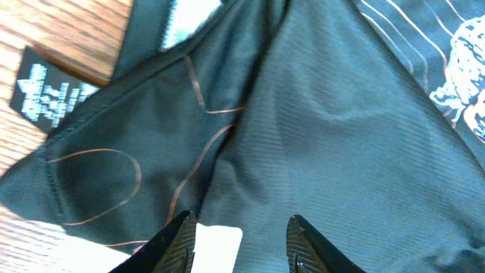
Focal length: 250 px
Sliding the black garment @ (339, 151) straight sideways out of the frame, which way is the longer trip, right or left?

Left

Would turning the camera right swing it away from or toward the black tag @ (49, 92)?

Away from

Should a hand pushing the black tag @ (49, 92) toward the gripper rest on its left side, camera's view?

Yes

